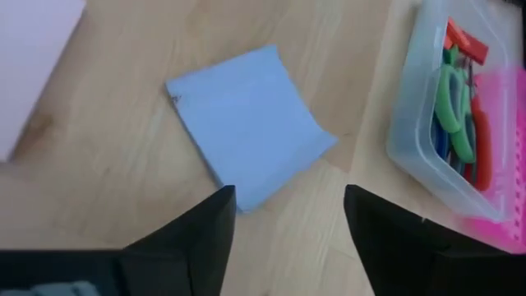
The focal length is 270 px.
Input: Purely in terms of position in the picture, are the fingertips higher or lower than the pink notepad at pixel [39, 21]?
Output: lower
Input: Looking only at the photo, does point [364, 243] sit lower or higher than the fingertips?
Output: lower
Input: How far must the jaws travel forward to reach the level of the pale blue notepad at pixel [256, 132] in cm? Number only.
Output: 4.7
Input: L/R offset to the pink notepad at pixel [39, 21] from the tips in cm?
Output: left: 9.9
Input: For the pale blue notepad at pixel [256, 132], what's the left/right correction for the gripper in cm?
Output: left: 1.5
